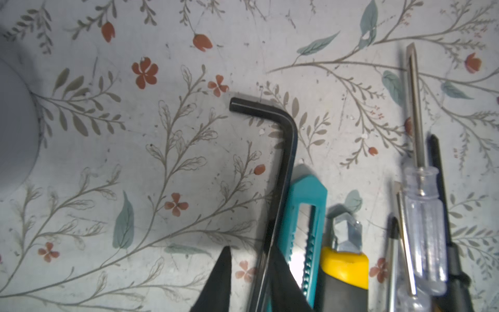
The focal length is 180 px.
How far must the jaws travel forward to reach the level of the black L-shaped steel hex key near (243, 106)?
approx. 4.8cm

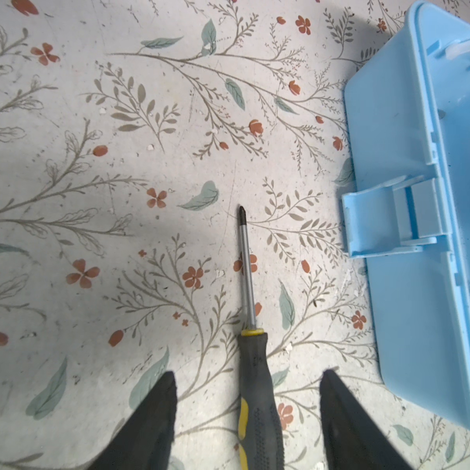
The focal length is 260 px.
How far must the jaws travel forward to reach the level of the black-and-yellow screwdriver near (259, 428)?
approx. 2.3cm

